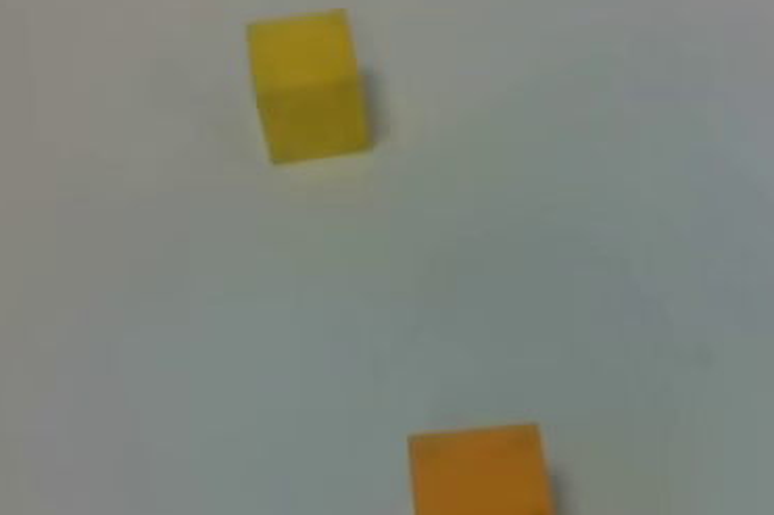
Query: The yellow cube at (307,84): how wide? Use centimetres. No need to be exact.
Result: Approximately 4 centimetres.
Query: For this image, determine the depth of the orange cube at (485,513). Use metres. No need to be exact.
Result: It's about 0.36 metres away.
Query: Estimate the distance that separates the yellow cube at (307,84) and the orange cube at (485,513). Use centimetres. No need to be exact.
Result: Around 19 centimetres, point to point.
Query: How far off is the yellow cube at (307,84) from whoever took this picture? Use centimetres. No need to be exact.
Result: It's roughly 47 centimetres from the lens.
